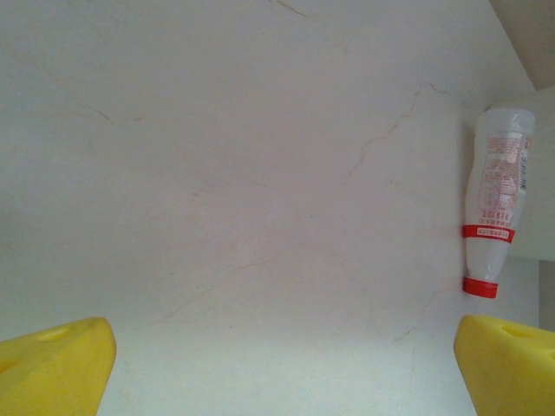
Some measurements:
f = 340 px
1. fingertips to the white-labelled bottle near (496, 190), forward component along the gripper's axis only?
about 25.3 centimeters
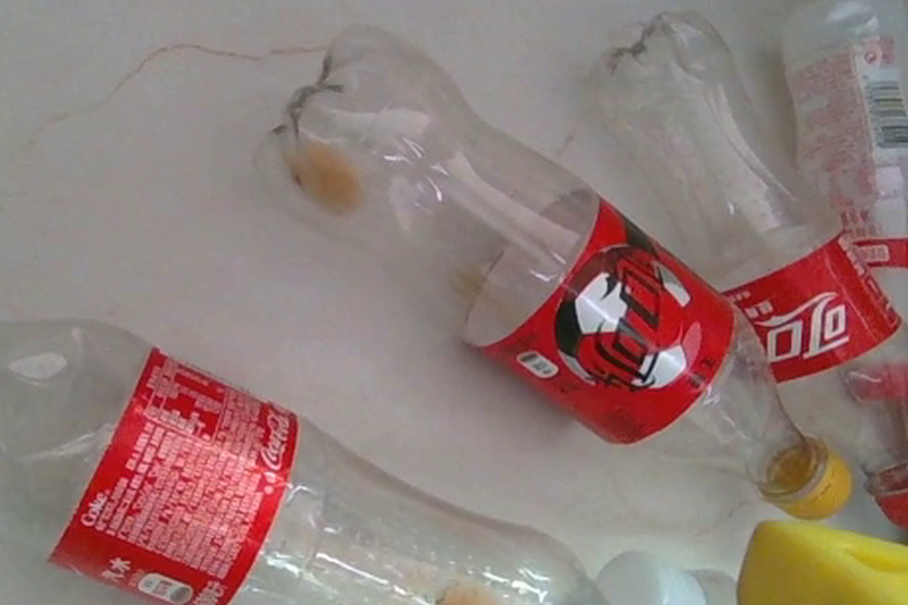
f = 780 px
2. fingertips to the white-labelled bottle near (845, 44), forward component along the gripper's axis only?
about 32.6 centimeters
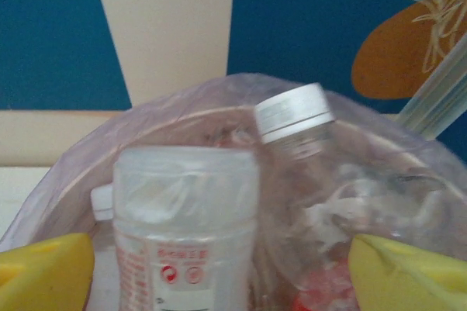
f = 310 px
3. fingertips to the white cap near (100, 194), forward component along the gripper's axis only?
about 7.4 centimeters
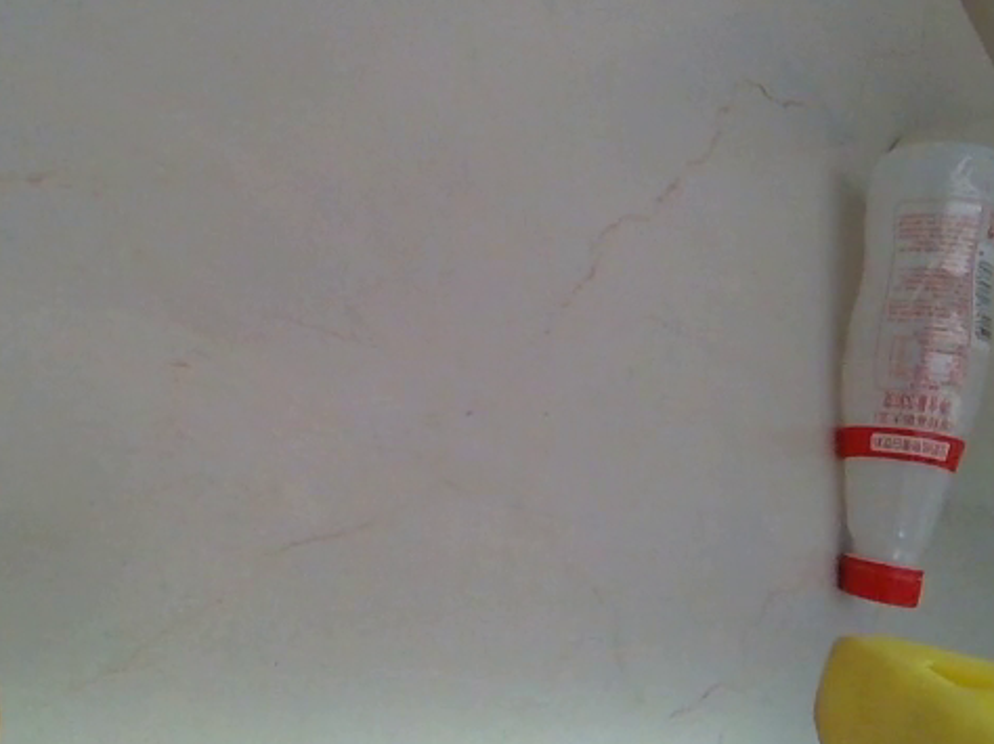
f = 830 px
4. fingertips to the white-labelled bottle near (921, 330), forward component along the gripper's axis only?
about 25.1 centimeters
